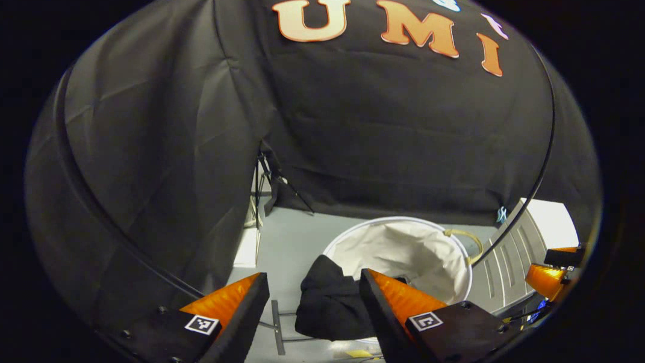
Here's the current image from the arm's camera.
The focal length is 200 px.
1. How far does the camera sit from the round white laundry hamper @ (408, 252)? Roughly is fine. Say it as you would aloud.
five hundred forty-six millimetres
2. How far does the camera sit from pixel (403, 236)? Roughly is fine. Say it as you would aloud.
five hundred four millimetres
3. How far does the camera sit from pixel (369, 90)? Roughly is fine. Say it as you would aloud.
six hundred eighty-three millimetres
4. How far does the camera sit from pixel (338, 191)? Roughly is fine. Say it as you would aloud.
one thousand thirty-eight millimetres
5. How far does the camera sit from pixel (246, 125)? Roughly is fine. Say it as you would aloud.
eight hundred eight millimetres
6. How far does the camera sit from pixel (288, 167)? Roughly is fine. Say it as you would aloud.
one thousand two millimetres
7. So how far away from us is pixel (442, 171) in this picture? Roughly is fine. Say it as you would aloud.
eight hundred forty-one millimetres
